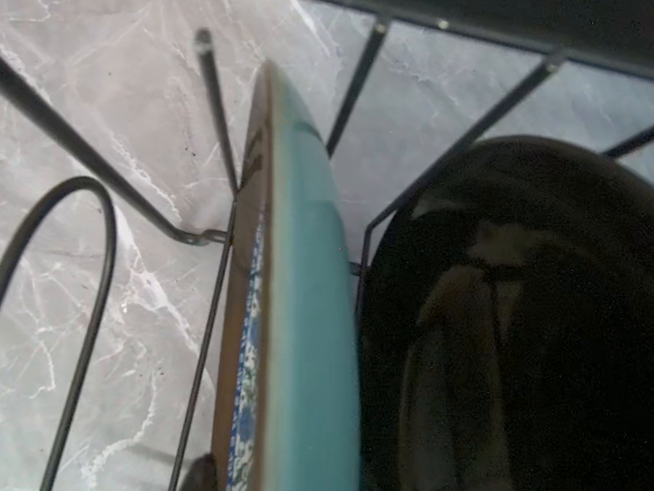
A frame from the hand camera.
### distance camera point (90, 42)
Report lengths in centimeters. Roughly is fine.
21cm

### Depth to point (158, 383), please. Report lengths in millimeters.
191mm

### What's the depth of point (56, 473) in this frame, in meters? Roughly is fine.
0.18m

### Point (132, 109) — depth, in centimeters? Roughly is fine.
21cm

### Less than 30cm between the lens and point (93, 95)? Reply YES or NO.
YES

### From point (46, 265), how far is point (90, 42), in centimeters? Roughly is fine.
10cm

